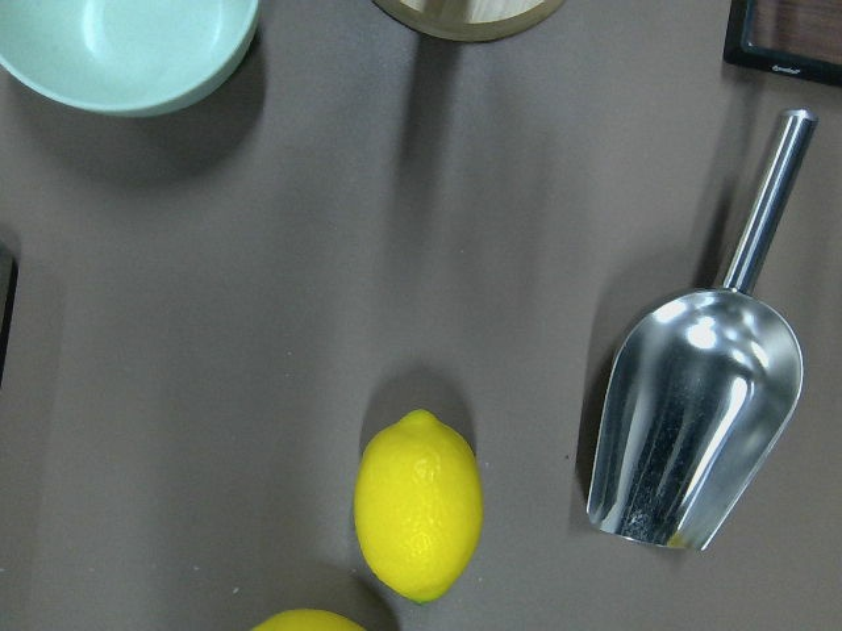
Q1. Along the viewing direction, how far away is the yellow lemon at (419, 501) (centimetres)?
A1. 27.7 cm

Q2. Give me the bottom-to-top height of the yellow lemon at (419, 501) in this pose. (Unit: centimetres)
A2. 6.4 cm

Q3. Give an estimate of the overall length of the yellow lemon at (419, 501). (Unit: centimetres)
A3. 9.0 cm

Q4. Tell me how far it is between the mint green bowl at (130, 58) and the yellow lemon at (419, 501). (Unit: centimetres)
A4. 27.5 cm

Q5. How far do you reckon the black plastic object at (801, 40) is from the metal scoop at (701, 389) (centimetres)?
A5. 21.2 cm

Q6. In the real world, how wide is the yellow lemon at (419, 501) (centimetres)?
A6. 6.1 cm

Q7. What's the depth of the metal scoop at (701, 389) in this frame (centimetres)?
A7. 32.1 cm

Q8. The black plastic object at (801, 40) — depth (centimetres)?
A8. 34.8 cm

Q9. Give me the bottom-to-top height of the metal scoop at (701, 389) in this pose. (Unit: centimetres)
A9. 5.9 cm

